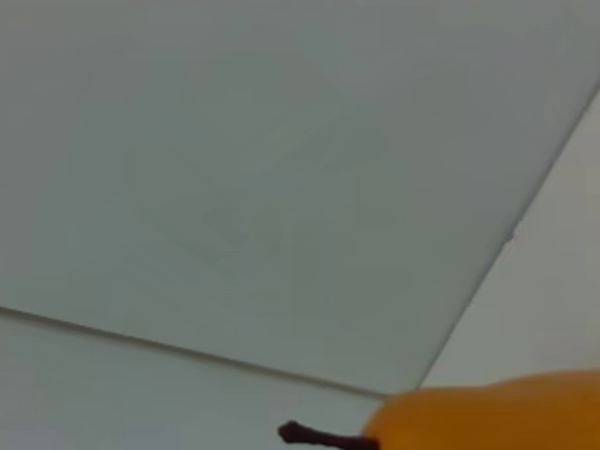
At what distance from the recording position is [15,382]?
1.217 ft

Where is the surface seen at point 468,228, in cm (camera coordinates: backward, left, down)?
(-36.3, -5.5, 0.1)

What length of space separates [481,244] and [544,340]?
0.157 feet

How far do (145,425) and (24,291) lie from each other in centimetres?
7.5

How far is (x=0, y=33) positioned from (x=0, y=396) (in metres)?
0.14

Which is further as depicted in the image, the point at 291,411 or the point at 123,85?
the point at 291,411

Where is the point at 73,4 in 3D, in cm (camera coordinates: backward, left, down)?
(-29.7, 6.1, -5.9)

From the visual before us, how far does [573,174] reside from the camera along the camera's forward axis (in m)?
0.34

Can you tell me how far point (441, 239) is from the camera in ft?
1.19

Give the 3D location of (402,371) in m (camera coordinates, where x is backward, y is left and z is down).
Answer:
(-0.395, -0.037, 0.053)

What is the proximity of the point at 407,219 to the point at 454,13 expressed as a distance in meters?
0.07

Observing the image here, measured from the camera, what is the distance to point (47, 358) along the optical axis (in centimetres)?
36.6

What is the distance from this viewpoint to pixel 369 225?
0.35 metres

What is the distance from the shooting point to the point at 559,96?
0.34 metres

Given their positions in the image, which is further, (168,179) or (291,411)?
(291,411)

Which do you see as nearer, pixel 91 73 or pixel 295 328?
pixel 91 73

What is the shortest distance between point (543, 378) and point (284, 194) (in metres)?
0.12

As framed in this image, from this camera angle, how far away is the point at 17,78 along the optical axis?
30.7cm

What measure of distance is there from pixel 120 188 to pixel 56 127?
2.7 cm

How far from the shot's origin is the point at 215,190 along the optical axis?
1.106 ft

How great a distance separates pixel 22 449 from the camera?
0.39 metres
